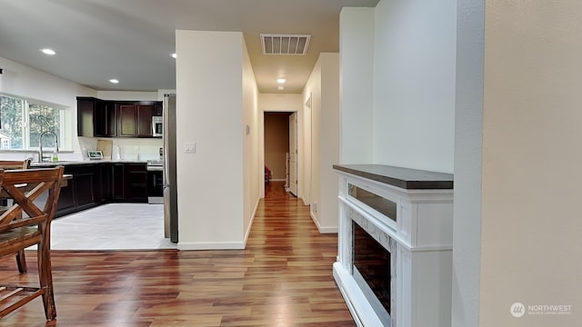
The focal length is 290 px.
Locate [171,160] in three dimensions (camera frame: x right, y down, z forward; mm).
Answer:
(-1362, -36, 3316)

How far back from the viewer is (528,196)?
0.77 m

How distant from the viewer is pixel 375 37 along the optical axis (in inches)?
99.3

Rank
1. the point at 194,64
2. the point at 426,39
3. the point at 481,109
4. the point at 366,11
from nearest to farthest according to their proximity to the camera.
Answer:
the point at 481,109, the point at 426,39, the point at 366,11, the point at 194,64

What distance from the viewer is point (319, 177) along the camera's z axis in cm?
395

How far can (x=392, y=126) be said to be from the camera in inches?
85.6

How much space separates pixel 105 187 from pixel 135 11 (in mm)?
4338

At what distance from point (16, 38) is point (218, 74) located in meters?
2.45

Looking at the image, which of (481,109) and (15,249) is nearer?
(481,109)

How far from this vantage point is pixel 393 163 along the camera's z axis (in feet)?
7.07

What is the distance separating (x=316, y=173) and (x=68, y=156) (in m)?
4.84

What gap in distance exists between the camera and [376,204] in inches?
63.6

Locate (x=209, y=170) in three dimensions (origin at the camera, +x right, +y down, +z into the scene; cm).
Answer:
(-89, 7, 317)

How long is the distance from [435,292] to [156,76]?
17.4ft

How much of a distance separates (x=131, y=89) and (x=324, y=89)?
15.0 feet

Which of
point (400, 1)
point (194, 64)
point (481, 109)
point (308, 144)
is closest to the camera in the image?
point (481, 109)

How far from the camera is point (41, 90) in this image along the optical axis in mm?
4824

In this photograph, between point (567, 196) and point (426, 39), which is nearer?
point (567, 196)

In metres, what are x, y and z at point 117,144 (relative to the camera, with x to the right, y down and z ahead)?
(-3.84, -0.41, 6.45)

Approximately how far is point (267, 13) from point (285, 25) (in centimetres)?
31

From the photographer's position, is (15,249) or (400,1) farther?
(400,1)

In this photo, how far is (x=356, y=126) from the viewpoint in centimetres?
255

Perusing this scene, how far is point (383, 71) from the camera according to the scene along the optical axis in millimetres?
2342
